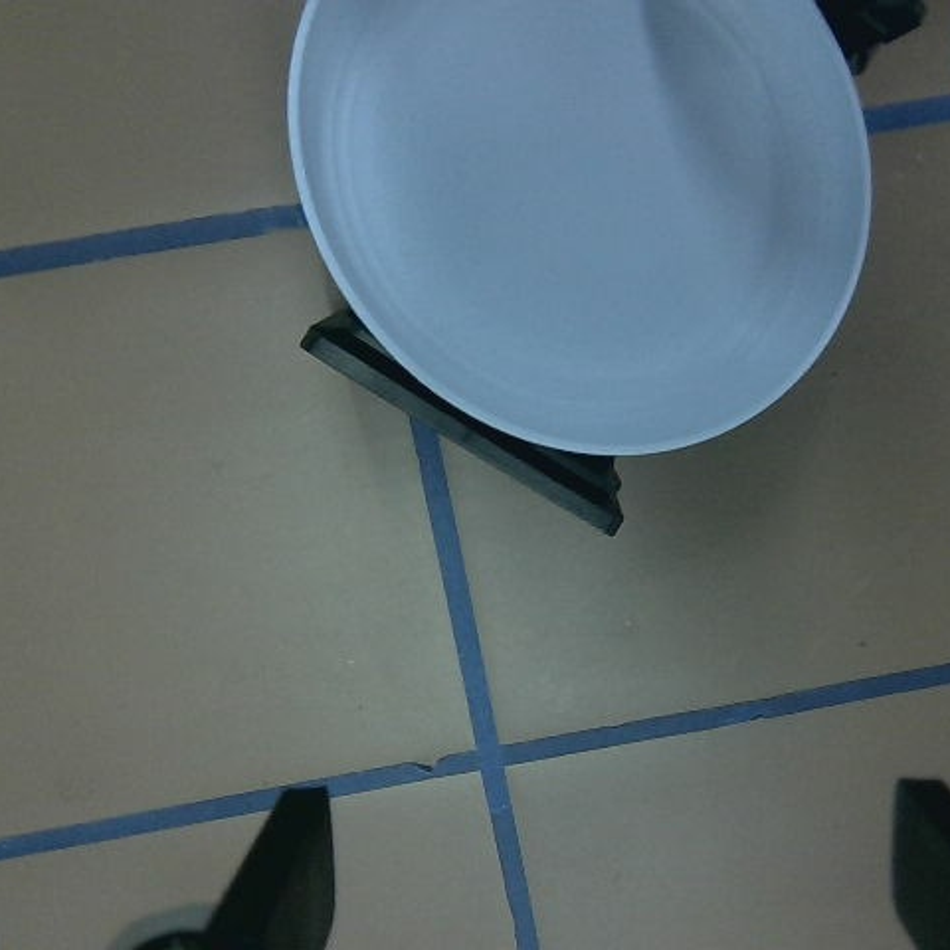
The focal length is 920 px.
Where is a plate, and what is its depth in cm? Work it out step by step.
Location: (588, 208)
Edges: (311, 227), (865, 227)
Apparent span = 865 − 311 = 554 px
Actual span ≈ 18.1 cm
Depth = focal length × actual span / apparent span = 920 × 18.1 / 554 = 30.1 cm
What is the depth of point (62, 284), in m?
0.348
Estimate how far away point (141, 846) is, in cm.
39.5
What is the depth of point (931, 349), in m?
0.379
